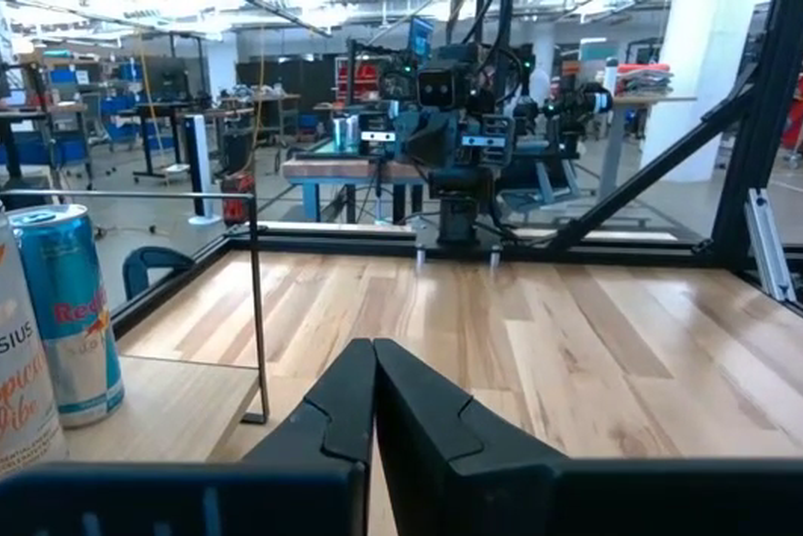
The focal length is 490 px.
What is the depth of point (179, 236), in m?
3.868
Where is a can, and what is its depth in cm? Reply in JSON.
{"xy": [52, 227], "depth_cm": 27.8}
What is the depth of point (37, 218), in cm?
28.5
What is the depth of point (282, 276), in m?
0.702
